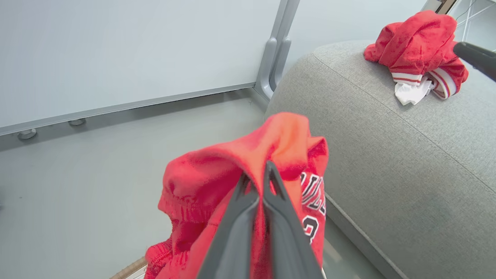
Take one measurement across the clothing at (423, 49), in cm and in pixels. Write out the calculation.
True size ≈ 13.8 cm
Endpoints: (379, 34), (462, 63)
Size in pixels = √((462 − 379)² + (63 − 34)²) = 88 px
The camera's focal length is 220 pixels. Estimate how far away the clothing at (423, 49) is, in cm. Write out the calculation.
Depth = focal length × true size ÷ size in pixels = 220 × 13.8 ÷ 88 = 34.5 cm
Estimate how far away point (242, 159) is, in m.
0.093
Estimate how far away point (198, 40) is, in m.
0.550
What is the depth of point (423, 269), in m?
0.370
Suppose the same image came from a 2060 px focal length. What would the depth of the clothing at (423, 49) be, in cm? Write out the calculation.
Depth = focal length × true size ÷ size in pixels = 2060 × 13.8 ÷ 88 = 323.0 cm
